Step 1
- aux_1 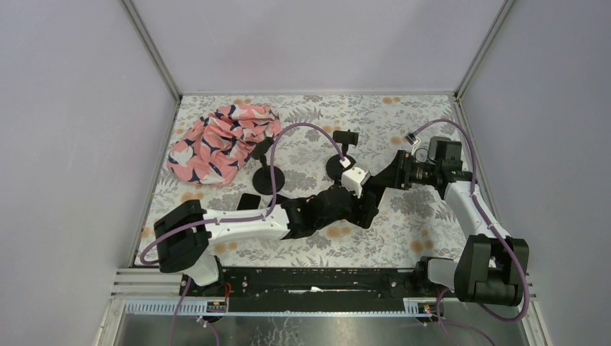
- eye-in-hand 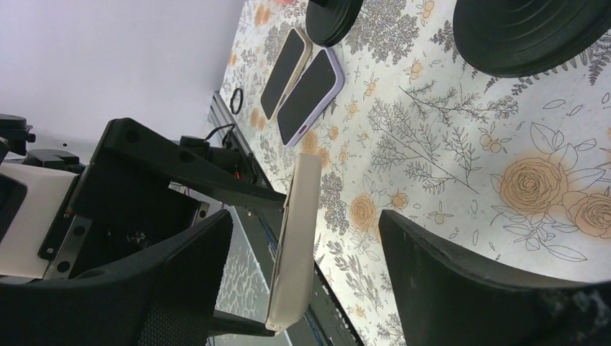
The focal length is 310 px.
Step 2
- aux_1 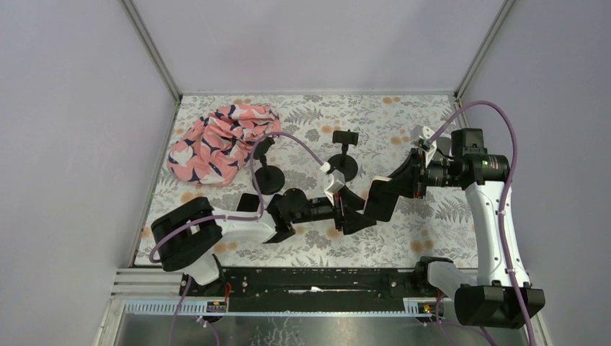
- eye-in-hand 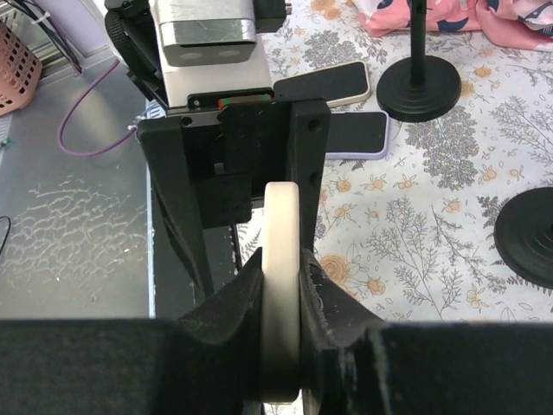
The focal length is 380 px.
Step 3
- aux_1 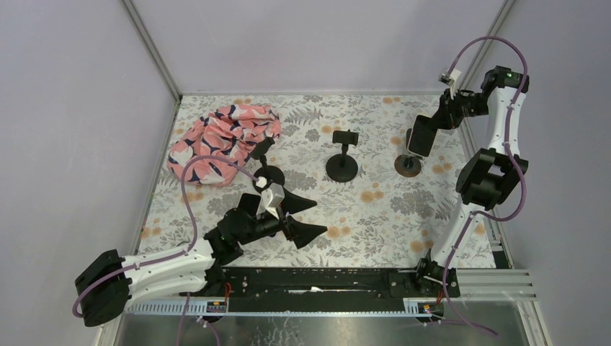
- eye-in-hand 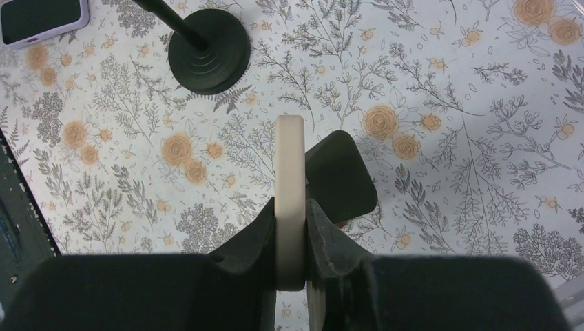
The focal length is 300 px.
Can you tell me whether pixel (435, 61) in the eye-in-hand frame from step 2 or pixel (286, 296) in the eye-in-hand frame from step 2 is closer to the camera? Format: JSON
{"estimate": "pixel (286, 296) in the eye-in-hand frame from step 2"}
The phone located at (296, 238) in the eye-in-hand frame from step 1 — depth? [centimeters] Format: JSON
{"estimate_cm": 12.3}
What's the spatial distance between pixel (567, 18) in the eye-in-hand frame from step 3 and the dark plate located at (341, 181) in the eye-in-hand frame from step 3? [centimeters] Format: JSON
{"estimate_cm": 31.6}
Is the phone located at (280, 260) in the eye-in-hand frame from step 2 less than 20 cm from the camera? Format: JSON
{"estimate": true}
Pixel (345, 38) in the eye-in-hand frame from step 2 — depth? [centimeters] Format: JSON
{"estimate_cm": 61.9}
